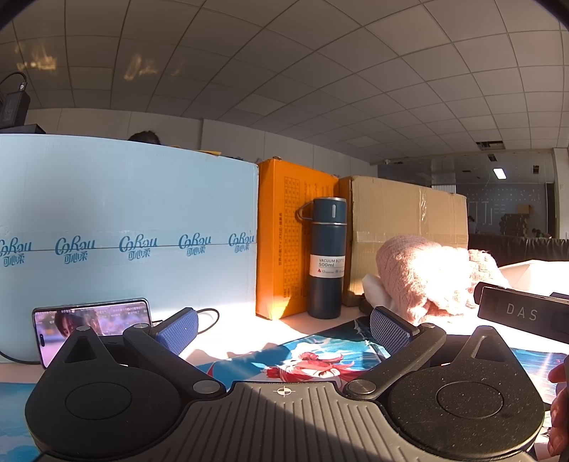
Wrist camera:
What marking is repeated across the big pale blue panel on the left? A dark blue, script-like logo is repeated in a row across it.
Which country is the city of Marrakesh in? Marrakesh is in Morocco.
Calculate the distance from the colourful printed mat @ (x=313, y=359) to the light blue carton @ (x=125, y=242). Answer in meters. ~0.276 m
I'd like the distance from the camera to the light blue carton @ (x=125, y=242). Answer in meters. ~0.286 m
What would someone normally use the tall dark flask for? It is normally used to carry drinks and keep them hot or cold.
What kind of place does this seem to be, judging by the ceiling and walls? It looks like a large indoor room, such as an office or workshop, with a tiled panel ceiling.
